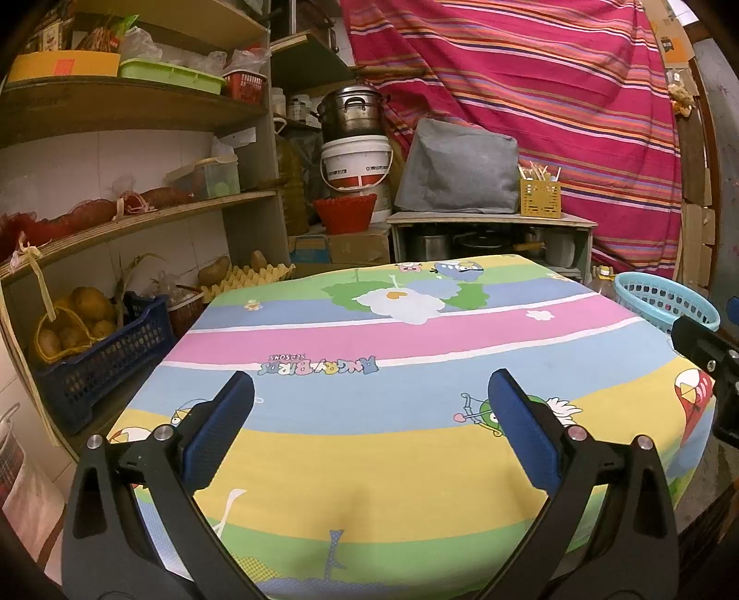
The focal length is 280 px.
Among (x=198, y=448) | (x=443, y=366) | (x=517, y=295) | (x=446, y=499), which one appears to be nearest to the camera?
(x=198, y=448)

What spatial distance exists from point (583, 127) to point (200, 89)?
1.527 meters

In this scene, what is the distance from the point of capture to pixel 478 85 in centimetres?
95.1

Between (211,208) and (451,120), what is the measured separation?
1031 mm

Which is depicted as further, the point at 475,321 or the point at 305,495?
the point at 475,321

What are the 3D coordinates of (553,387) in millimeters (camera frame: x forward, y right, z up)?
(219, 175, -90)

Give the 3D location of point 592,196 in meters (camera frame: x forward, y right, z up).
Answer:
(0.981, 1.055, 0.459)

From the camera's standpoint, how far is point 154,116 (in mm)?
483

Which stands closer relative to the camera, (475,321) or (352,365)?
(352,365)

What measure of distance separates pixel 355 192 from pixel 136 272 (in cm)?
84.7

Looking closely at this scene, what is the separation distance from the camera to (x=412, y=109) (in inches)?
44.42

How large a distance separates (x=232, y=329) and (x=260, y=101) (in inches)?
30.33

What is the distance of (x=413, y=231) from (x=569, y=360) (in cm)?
87.9

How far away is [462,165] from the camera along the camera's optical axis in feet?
2.979

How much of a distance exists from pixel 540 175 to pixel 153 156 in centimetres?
126.6

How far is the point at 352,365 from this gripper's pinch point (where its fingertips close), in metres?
0.182

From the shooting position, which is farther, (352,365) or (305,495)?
(352,365)

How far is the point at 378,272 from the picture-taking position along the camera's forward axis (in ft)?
1.904

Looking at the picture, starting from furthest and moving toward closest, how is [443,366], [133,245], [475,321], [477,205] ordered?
[477,205] > [133,245] > [475,321] > [443,366]

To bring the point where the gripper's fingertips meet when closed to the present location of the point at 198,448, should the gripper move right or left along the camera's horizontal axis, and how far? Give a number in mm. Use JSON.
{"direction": "left", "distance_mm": 48}

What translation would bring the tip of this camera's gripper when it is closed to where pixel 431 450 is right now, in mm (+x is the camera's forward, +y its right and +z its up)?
(56, 47, -83)

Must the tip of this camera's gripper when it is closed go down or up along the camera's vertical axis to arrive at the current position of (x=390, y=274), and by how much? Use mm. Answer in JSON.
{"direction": "up", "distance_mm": 73}

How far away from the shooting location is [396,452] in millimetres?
190

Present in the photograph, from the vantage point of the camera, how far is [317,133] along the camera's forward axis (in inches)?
46.09

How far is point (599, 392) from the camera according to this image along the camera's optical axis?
193mm

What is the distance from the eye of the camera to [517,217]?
0.834 m

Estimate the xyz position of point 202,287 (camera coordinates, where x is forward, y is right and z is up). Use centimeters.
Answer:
(78.8, -52.2, 1.9)
